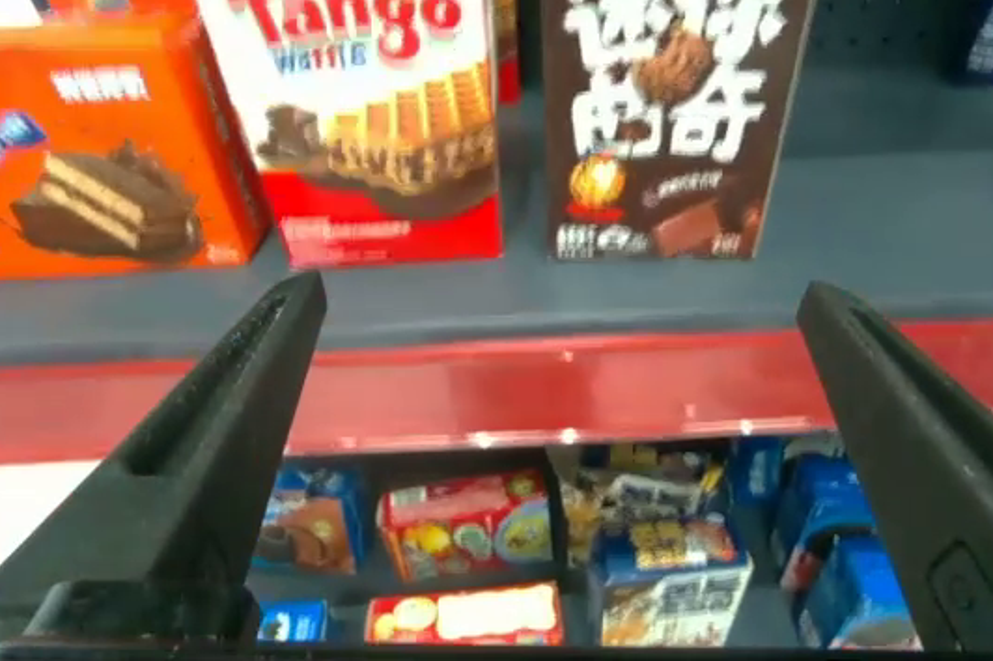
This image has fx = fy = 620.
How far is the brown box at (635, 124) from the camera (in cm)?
22.9
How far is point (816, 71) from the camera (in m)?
0.45
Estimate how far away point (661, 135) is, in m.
0.23
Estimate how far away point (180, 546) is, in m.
0.07
